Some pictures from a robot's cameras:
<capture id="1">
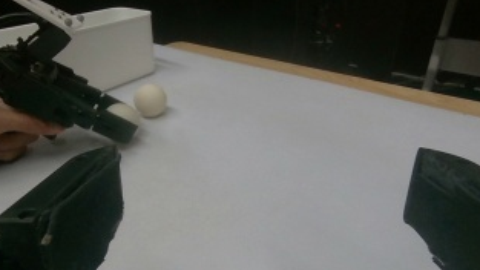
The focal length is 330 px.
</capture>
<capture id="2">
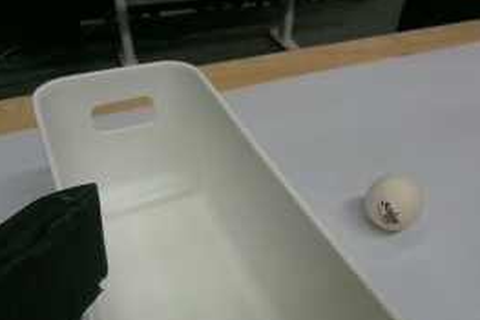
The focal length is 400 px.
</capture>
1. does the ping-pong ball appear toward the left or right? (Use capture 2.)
right
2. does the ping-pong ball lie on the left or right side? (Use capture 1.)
left
